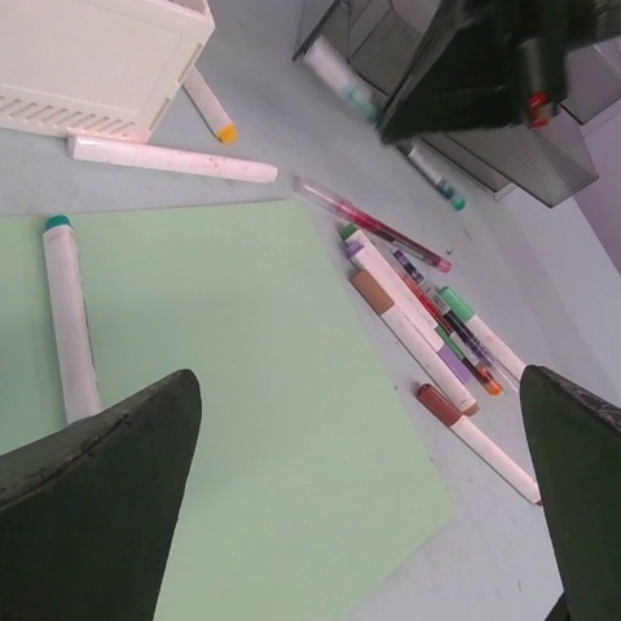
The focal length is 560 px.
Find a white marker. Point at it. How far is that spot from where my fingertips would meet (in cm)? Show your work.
Where the fingertips would meet: at (358, 379), depth ≈ 14.9 cm
White marker: at (92, 149), depth ≈ 27.1 cm
Ahead = object depth - fingertip depth = 27.1 - 14.9 = 12.2 cm
Right of the fingertips ≈ -13.2 cm
Down from the fingertips ≈ -9.8 cm
Total distance = √(ahead² + right² + down²) = √(12.2² + (-13.2)² + (-9.8)²) = 20.5 cm
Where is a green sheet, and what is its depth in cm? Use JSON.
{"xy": [317, 497], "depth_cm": 27.1}
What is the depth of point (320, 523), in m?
0.265
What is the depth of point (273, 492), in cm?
25.7
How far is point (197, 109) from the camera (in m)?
0.344
